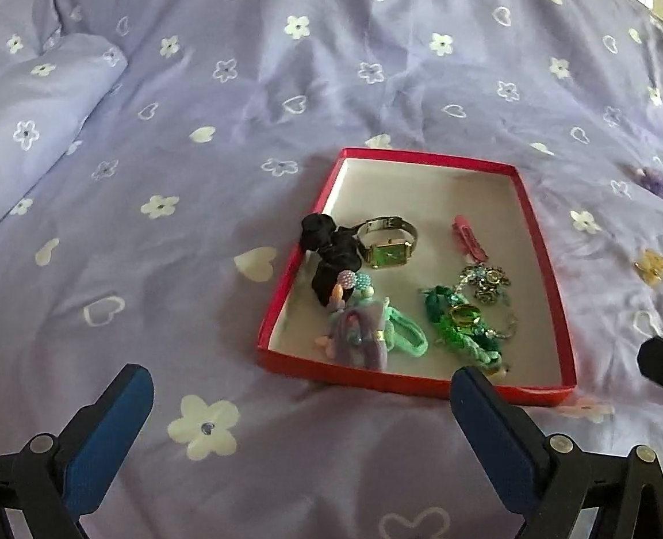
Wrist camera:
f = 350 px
How much farther from the camera is the green-faced watch at pixel [389, 247] than the red tray at pixel [409, 387] in centimeters? Answer: 9.1cm.
How far away from the viewer does the pink clip at pixel [468, 239] sit in centimeters? Answer: 30.9cm.
does the black scrunchie at pixel [330, 250] exceed 13cm in distance from the camera Answer: Yes.
Depth of the spot at pixel [446, 327] from the viewer in centimeters? Answer: 24.1cm.
Of the spot at pixel [221, 140] and the spot at pixel [206, 281], which lies nearer to the camera? Answer: The spot at pixel [206, 281].
